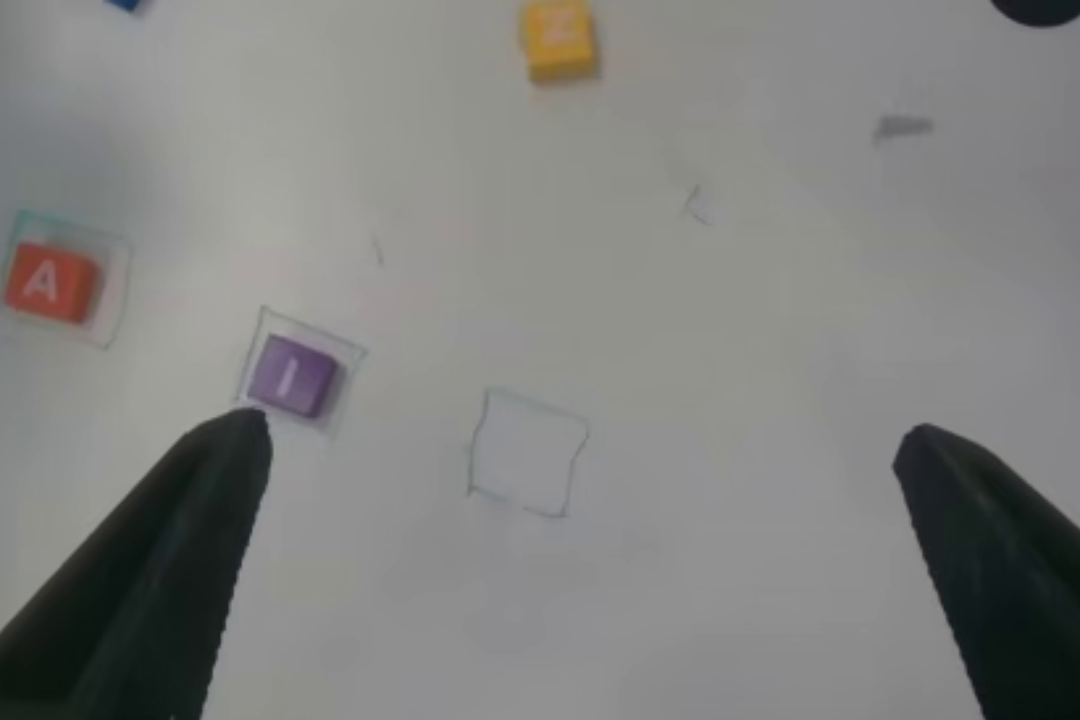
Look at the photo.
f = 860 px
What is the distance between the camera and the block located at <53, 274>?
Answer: About 38 centimetres from the camera.
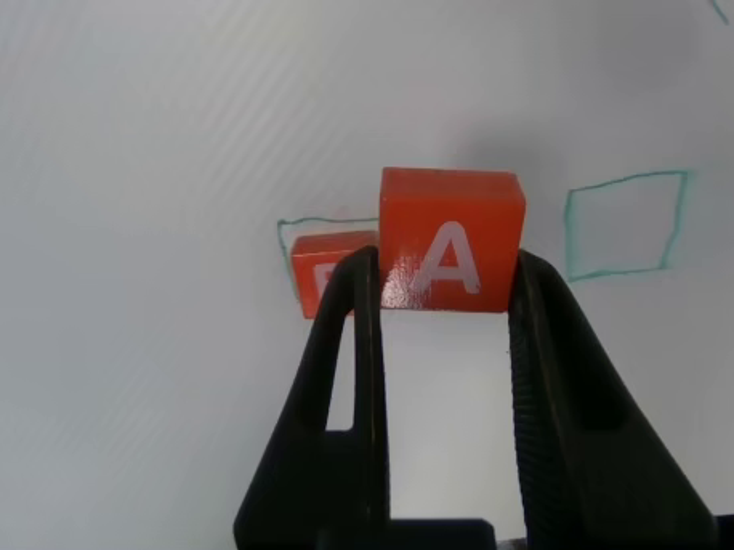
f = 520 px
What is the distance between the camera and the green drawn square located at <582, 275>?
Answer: About 21 centimetres from the camera.
